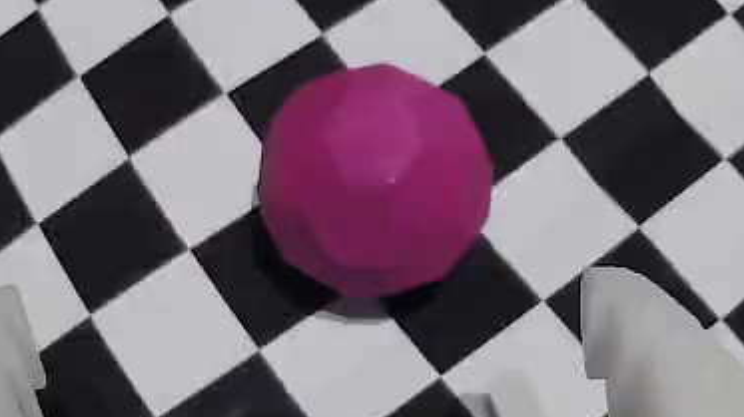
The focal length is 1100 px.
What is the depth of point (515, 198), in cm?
17.7
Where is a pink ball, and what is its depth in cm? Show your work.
Position in the image: (375, 178)
Edge pixels: (264, 217), (484, 143)
Span in pixels = √((484 - 264)² + (217 - 143)²) = 232 px
True span ≈ 3.3 cm
Distance from the camera = focal length × true span / span in pixels = 1100 × 3.3 / 232 = 15.6 cm
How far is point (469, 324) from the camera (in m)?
0.17
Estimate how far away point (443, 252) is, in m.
0.15
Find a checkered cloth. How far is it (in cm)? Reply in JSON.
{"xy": [731, 2], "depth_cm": 19.5}
